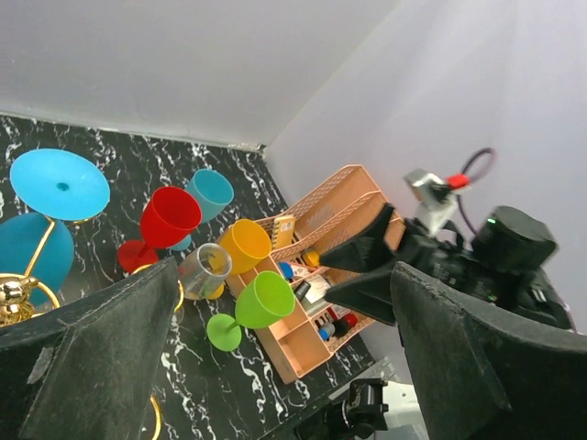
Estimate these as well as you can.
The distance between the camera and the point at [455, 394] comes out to 9 centimeters.
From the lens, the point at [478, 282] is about 41 centimeters away.
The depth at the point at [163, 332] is 13 centimeters.
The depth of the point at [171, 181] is 83 centimeters.
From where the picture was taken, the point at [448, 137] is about 81 centimeters away.
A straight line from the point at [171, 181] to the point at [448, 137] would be 64 centimeters long.
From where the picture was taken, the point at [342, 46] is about 96 centimeters away.
